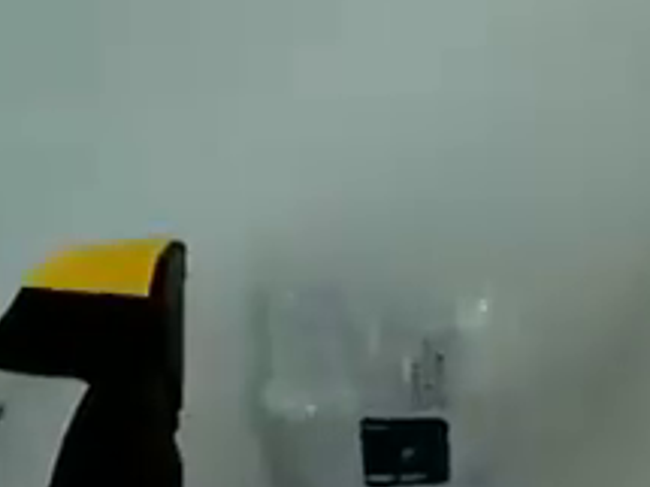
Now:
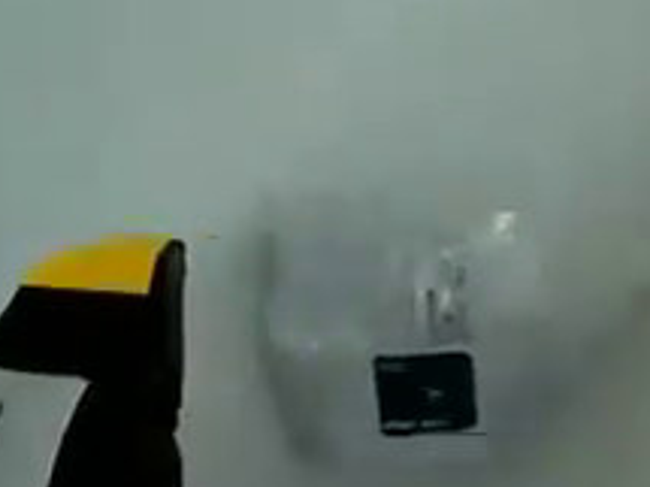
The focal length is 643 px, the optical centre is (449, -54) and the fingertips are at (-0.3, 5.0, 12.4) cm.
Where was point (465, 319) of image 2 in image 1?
[443, 389]
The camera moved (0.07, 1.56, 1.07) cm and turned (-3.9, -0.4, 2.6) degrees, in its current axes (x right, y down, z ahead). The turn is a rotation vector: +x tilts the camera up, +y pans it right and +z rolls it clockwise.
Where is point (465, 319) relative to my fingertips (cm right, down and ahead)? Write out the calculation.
Match in image 1: (443, 389)
Lens distortion: too large to triangulate
Estimated depth ≈ 12.0 cm
Right of the camera ≈ 0.3 cm
Down from the camera ≈ 7.9 cm
Offset = (right, down, depth) - fingertips = (0.3, 7.9, 12.0) - (-0.3, 5.0, 12.4) = (0.6, 2.9, -0.4) cm
Would closing now pinch that exact spot? no
